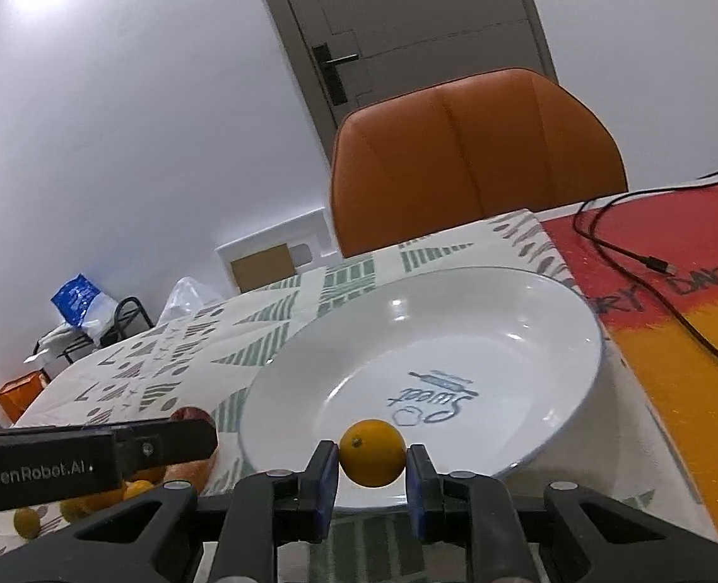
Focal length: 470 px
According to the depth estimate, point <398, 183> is 72.1 cm from the camera.
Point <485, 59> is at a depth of 147.8 cm.
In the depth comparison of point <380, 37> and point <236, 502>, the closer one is point <236, 502>.
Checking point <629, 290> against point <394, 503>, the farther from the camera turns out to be point <629, 290>.
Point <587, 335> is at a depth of 21.7 cm.
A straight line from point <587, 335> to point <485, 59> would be 155.3 cm long.
